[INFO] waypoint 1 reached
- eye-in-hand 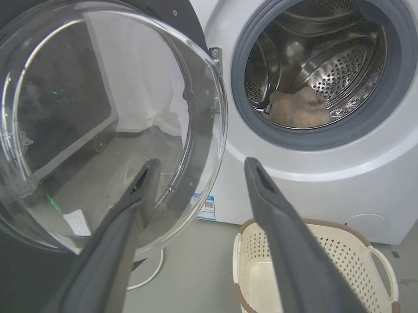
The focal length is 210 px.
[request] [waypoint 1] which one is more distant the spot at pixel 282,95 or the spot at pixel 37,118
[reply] The spot at pixel 282,95
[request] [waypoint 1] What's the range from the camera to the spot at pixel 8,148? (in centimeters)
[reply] 16.6 cm
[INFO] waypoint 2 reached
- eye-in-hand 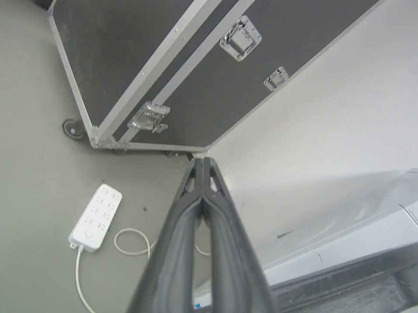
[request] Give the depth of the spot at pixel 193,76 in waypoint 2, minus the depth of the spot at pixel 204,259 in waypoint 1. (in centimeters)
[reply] 18.6 cm
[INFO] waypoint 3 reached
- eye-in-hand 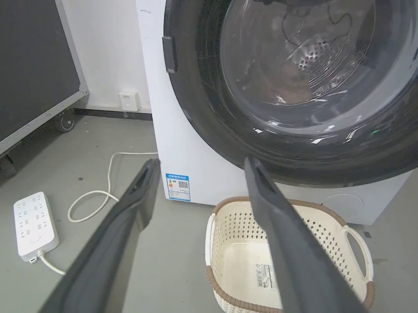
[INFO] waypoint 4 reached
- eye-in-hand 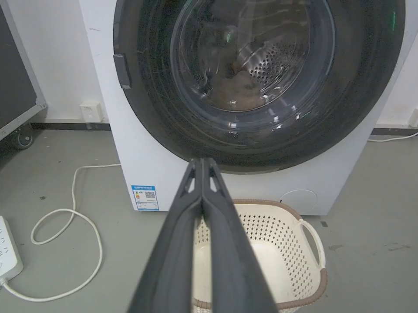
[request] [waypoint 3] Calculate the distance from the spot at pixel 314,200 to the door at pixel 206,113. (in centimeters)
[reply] 38.3 cm
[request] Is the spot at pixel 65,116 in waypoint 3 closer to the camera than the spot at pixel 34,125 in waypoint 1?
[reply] No
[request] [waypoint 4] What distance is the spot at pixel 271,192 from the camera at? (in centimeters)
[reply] 61.9 cm
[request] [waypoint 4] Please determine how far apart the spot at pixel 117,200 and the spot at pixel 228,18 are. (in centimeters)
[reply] 66.4 cm
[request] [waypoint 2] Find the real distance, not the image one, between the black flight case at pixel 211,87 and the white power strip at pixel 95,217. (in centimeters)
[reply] 68.8 cm
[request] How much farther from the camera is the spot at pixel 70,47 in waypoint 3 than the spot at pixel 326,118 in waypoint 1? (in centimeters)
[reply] 38.3 cm
